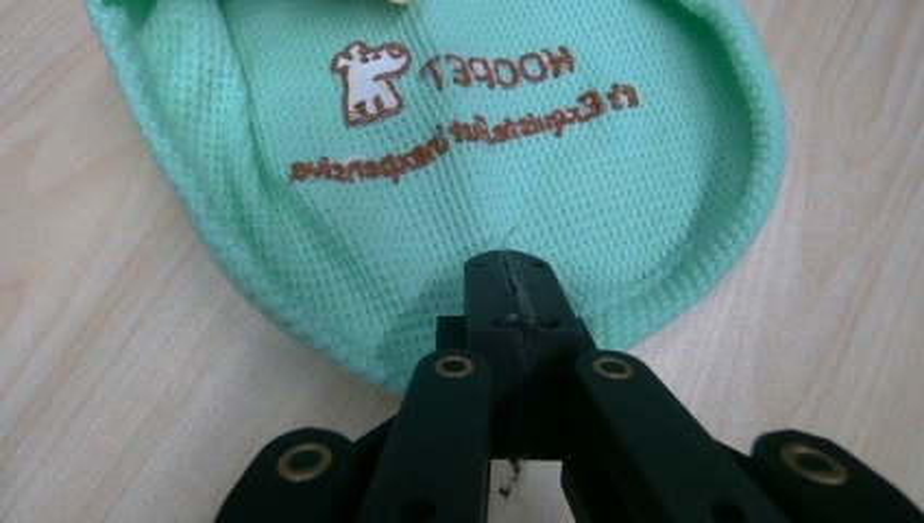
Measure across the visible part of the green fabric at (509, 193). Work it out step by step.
Physical size ≈ 13.9 cm
Edges: (177, 193), (774, 193)
Apparent size = 774 − 177 = 597 px
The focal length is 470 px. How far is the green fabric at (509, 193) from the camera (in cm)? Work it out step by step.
Depth = focal length × physical size / apparent size = 470 × 13.9 / 597 = 10.9 cm
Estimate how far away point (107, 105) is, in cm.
11.8
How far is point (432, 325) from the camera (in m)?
0.092
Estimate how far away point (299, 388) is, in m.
0.105
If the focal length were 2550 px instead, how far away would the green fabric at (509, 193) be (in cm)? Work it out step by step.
Depth = focal length × physical size / apparent size = 2550 × 13.9 / 597 = 59.4 cm
